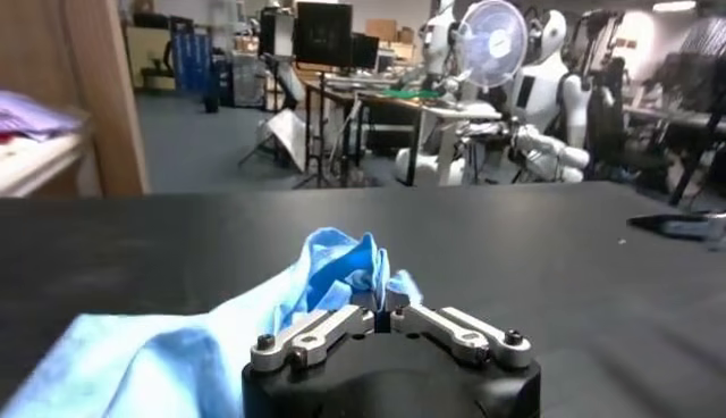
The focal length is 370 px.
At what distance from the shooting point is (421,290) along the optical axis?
400mm

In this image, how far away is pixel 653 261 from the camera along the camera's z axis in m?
0.50

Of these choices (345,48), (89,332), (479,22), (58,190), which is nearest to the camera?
(89,332)

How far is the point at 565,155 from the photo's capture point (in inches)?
66.27

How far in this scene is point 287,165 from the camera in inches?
134.77

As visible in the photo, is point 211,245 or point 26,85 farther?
point 26,85

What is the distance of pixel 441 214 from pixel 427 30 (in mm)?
2484

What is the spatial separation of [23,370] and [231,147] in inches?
150.68

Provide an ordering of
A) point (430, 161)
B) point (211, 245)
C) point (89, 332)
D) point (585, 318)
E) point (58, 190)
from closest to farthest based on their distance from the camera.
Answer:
point (89, 332), point (585, 318), point (211, 245), point (58, 190), point (430, 161)

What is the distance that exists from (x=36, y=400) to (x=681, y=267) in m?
0.69

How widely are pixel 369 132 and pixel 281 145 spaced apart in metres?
1.24

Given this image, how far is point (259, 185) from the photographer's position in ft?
9.51

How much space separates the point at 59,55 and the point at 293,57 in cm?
199.5

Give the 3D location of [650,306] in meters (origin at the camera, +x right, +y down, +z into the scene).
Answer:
(0.317, 0.106, 0.408)

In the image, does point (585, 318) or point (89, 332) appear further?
point (585, 318)

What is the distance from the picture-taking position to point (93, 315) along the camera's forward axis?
0.32m

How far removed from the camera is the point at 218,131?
439.2 centimetres

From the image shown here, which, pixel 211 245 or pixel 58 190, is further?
pixel 58 190

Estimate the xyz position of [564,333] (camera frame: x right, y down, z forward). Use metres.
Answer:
(0.192, 0.117, 0.355)

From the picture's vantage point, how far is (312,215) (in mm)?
546

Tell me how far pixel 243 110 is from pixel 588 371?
19.644 feet

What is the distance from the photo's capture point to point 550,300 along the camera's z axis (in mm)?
403

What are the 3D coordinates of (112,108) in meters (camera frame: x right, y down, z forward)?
(-0.632, -0.256, 0.928)
